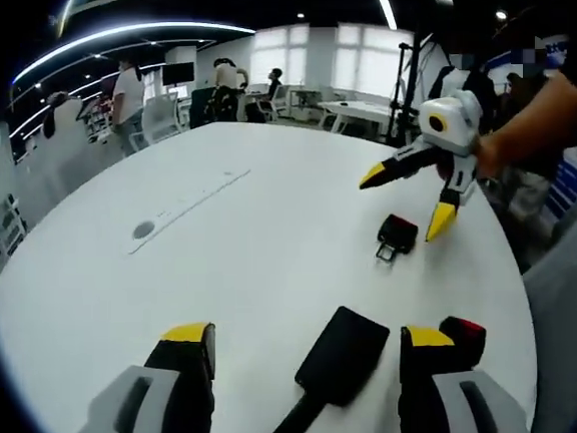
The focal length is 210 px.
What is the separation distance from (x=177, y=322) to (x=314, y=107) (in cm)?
431.4

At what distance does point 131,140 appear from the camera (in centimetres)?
190.3

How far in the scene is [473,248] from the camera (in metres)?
0.248

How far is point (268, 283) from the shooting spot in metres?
0.215

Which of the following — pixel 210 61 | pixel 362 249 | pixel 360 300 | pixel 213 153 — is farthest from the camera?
pixel 210 61

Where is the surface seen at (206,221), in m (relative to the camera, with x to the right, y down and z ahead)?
(-0.123, 0.006, 0.303)

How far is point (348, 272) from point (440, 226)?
0.379 ft

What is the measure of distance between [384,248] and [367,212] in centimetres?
8.1

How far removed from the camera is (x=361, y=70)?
3068 millimetres

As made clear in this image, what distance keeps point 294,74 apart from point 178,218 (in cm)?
442.0

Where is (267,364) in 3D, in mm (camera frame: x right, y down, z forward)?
(-20, 122, 145)

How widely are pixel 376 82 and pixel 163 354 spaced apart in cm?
423.7

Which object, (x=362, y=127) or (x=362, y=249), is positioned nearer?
(x=362, y=249)

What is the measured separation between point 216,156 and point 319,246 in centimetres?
40.5

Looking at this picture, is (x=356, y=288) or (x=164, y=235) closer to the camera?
(x=356, y=288)

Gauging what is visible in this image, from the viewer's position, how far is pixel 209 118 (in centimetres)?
240.9

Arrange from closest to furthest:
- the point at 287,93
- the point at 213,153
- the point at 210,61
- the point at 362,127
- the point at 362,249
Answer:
the point at 362,249 < the point at 213,153 < the point at 362,127 < the point at 287,93 < the point at 210,61

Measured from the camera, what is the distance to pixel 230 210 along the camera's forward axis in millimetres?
323

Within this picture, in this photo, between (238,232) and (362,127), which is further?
(362,127)

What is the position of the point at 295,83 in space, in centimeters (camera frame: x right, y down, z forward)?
(8.1, -271.2, 372.1)

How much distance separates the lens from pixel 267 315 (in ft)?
0.605

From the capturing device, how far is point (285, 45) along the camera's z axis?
3394 mm

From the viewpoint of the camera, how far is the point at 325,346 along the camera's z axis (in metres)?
0.133
